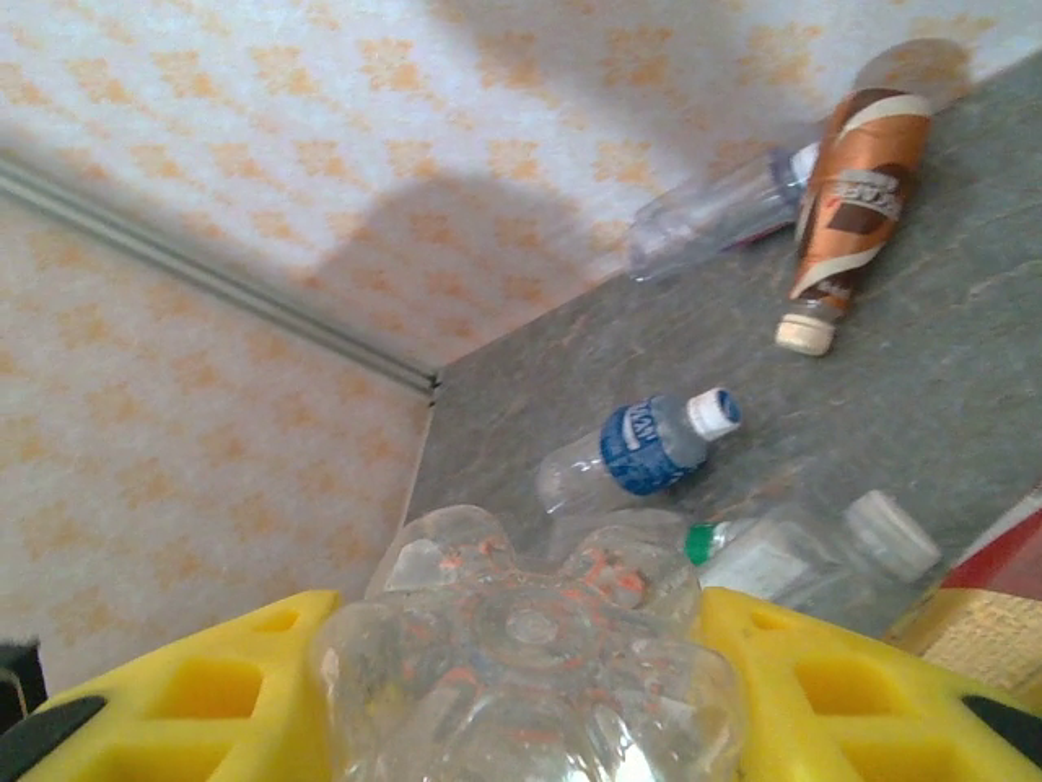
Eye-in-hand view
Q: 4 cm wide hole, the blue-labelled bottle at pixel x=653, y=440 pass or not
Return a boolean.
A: False
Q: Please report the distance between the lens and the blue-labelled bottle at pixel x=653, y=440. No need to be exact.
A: ~43 cm
